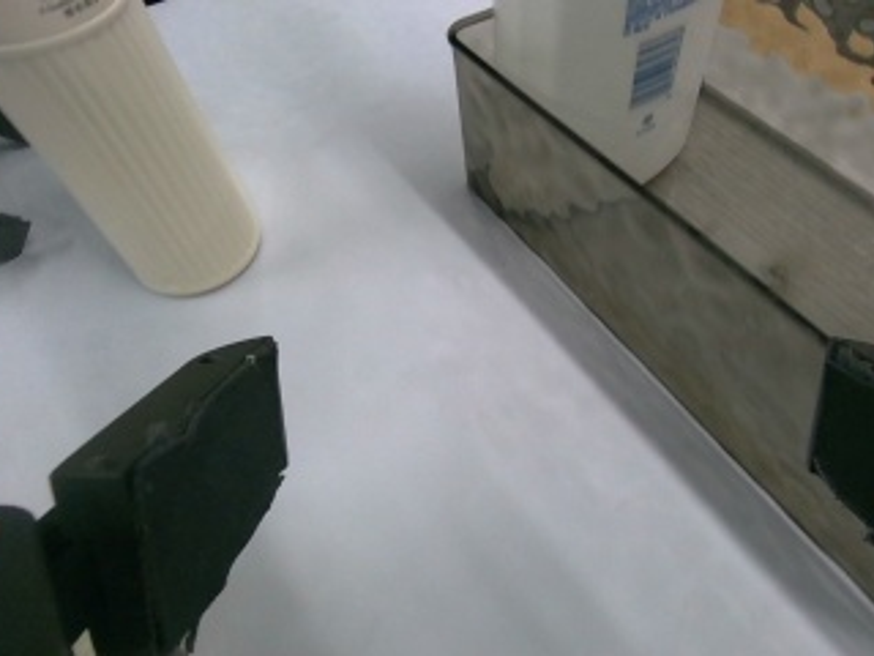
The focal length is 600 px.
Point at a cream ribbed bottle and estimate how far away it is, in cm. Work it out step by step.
Position in the image: (121, 151)
Opposite edges: (48, 162), (171, 58)
Span in pixels = √((171 - 48)² + (162 - 58)²) = 161 px
True span ≈ 5.3 cm
Depth = focal length · true span / span in pixels = 600 · 5.3 / 161 = 19.8 cm
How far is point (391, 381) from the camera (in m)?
0.228
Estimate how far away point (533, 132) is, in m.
0.206
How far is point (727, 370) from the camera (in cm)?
18.0
